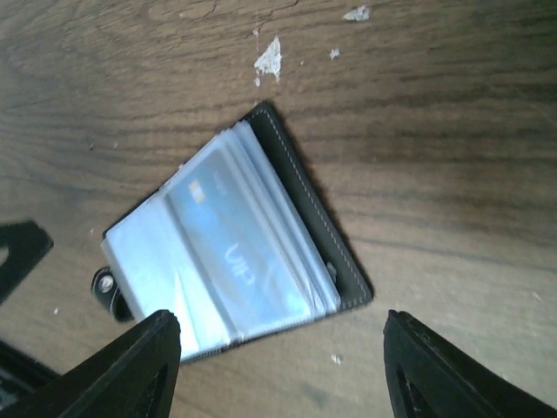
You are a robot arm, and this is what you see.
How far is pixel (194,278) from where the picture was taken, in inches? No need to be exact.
8 in
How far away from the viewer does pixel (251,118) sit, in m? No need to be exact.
0.16 m
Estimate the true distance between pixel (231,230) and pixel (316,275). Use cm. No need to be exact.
5 cm
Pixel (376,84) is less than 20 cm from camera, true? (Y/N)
Y
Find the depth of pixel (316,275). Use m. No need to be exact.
0.15 m
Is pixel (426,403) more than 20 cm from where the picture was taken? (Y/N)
N
